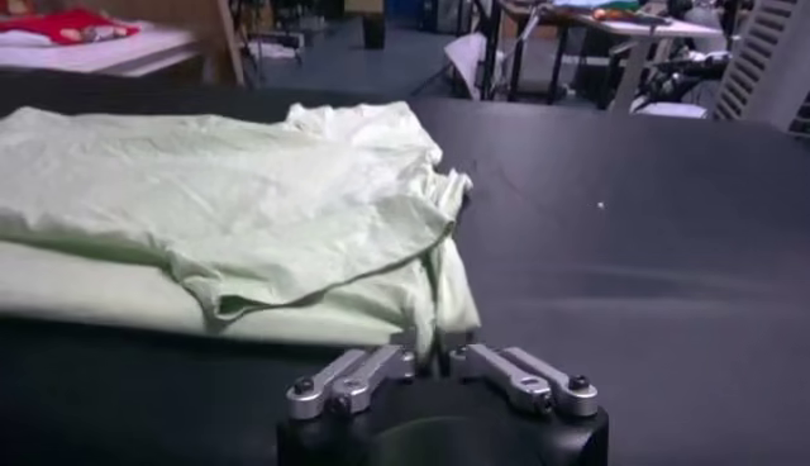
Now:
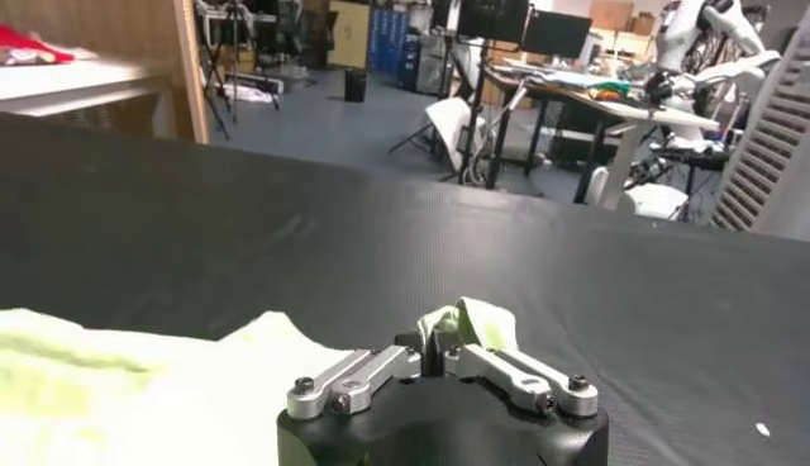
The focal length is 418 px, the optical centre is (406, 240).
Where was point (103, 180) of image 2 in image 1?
[201, 111]
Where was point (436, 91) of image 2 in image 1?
[453, 30]
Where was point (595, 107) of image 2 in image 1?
[599, 27]
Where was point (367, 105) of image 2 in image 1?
[388, 51]
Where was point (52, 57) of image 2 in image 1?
[125, 31]
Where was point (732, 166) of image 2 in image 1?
[728, 73]
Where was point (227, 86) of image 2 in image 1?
[251, 45]
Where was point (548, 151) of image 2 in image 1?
[572, 81]
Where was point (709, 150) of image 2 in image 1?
[709, 59]
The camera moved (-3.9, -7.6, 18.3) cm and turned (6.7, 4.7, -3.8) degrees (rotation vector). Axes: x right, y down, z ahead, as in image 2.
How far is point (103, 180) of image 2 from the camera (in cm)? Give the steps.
Match in image 1: (201, 111)
Lens distortion: small
Without the rotation = (201, 111) rotated by (-6.7, -4.7, 3.8) degrees = (172, 144)
Shift in x = 172 - 103 = 69 px
Pixels from centre = 172 - 406 = -234 px
Depth = (focal length × move right - pixels from centre × move ahead) / shift = (418 × (-3.9) - (-234) × 18.3) / 69 = (-1630.2 - (-4282.2)) / 69 = 2652 / 69 = 38.4 cm
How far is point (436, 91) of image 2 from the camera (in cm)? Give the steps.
Match in image 1: (453, 30)
Lens distortion: small
Without the rotation = (453, 30) rotated by (-6.7, -4.7, 3.8) degrees = (429, 91)
Shift in x = 429 - 436 = -7 px, too small to triangulate
Depth by eye ≈ 597.1 cm
